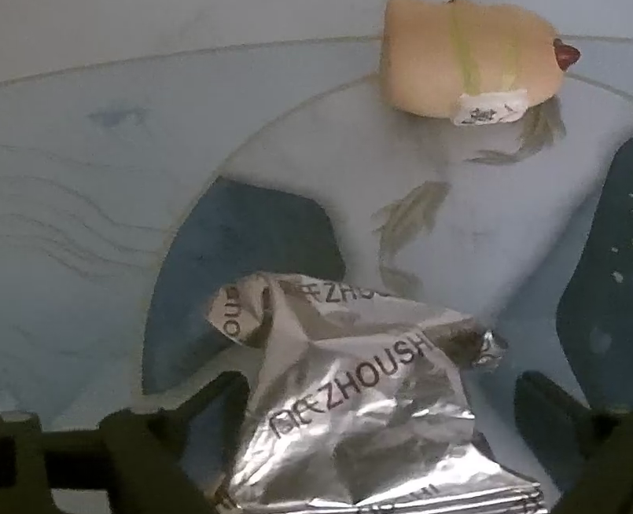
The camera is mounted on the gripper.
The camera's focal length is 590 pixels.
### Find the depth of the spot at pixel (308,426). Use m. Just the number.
0.126

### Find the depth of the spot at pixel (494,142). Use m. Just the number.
0.223

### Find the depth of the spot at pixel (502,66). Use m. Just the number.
0.197

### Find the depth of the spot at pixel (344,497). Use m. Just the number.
0.123

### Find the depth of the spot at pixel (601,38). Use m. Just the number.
0.245

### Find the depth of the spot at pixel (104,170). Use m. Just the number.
0.255

